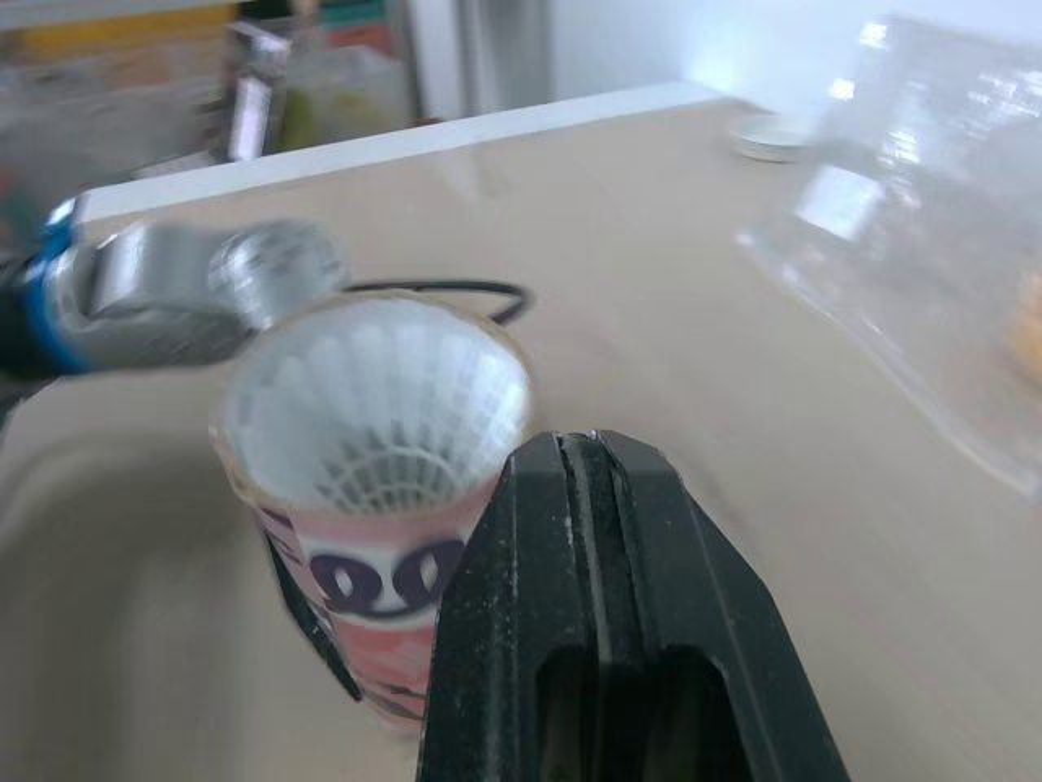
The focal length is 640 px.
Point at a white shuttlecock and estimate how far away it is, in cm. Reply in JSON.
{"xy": [381, 403], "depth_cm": 17.2}
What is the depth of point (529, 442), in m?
0.087
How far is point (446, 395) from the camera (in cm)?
16.8
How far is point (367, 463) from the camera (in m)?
0.172
